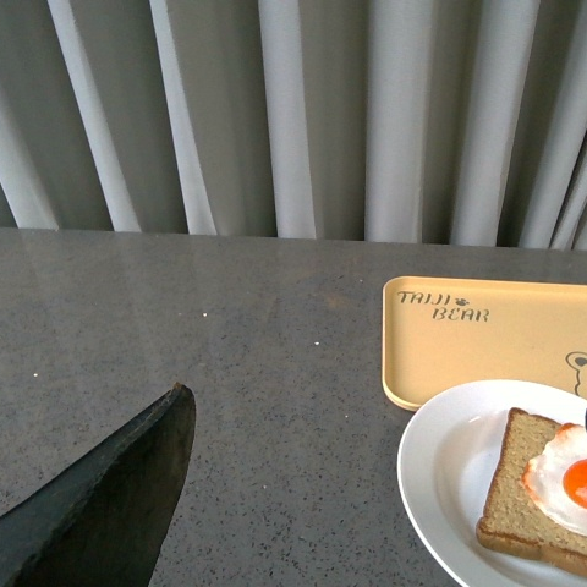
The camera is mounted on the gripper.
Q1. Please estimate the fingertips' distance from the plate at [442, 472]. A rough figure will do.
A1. 29 centimetres

